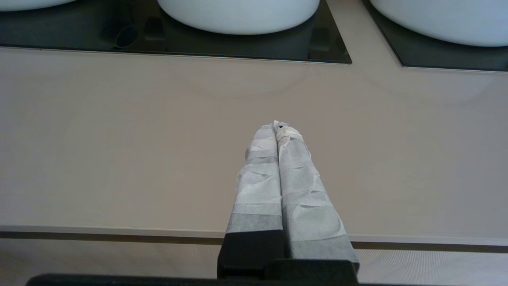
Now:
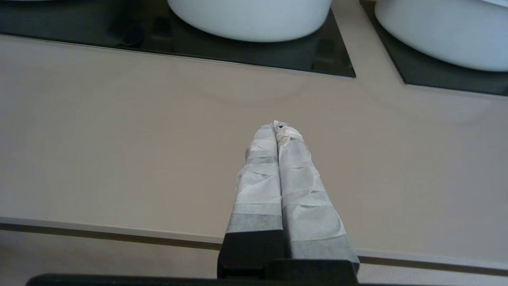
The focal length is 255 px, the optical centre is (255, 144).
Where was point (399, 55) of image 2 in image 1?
[395, 37]
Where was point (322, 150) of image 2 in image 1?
[322, 138]
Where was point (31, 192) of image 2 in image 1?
[34, 199]
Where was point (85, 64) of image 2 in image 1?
[79, 70]
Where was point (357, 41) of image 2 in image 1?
[352, 27]
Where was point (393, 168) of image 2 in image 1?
[395, 152]
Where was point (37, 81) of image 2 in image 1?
[33, 90]
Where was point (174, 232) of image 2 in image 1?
[177, 230]
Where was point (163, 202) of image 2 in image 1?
[164, 201]
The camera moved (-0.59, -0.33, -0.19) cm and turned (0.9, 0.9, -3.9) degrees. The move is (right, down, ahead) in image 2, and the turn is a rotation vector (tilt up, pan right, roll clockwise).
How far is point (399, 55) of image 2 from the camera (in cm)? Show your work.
Match in image 1: (395, 37)
Lens distortion: small
With the camera's turn undone = (395, 37) rotated by (-0.9, -0.9, 3.9) degrees = (396, 52)
Parallax in x = 396 - 399 = -3 px, too small to triangulate
Estimated depth ≈ 43.1 cm
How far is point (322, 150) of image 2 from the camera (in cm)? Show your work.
Match in image 1: (322, 138)
Lens distortion: small
With the camera's turn undone = (322, 138) rotated by (-0.9, -0.9, 3.9) degrees = (318, 146)
Parallax in x = 318 - 322 = -4 px, too small to triangulate
Estimated depth ≈ 28.6 cm
